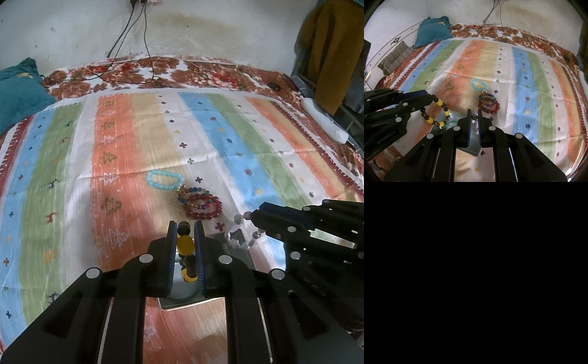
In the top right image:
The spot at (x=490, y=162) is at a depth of 18.1 centimeters.
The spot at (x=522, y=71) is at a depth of 38.9 centimeters.
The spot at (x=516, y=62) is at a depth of 43.0 centimeters.
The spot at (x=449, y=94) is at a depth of 32.5 centimeters.
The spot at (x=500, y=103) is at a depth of 29.9 centimeters.
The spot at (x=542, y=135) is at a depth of 21.2 centimeters.
